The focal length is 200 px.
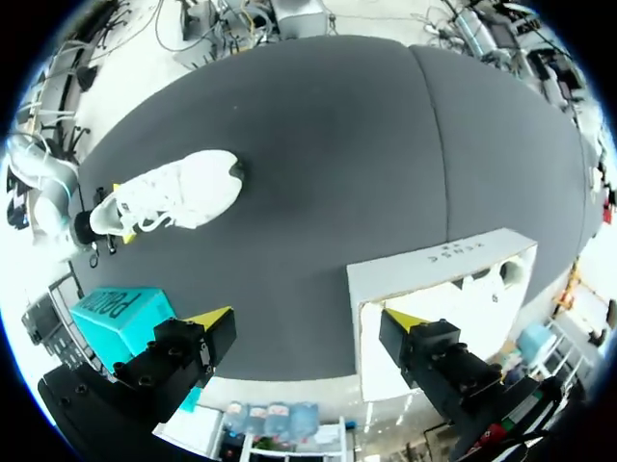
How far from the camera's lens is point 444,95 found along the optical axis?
0.228 metres

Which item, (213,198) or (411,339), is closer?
(411,339)

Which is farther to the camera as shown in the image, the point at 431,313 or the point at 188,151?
the point at 188,151

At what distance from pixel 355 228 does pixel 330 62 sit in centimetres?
27.0

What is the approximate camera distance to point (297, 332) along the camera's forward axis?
0.362m

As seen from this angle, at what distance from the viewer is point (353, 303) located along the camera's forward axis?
11.45 inches

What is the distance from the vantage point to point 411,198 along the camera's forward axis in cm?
28.4

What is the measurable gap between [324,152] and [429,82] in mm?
236

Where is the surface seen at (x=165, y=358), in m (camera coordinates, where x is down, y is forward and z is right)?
(0.045, 0.050, -0.053)

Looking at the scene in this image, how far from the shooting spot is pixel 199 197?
231 millimetres

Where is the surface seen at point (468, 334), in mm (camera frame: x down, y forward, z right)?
(172, 244, 278)

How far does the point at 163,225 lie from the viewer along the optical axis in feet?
1.015

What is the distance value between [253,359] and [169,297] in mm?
236

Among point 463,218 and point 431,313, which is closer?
point 431,313

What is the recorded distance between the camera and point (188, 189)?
8.66 inches

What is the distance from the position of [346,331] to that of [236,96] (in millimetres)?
454

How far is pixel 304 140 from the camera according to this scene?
26.6 cm

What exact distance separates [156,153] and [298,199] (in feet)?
0.919

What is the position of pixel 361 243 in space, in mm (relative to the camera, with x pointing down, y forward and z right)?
(12, 307, 80)

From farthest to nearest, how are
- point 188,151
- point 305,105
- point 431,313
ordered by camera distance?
point 188,151 > point 305,105 > point 431,313

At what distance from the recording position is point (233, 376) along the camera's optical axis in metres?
0.427

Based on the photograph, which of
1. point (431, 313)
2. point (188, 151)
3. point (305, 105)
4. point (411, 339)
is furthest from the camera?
point (188, 151)

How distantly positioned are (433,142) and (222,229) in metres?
0.369
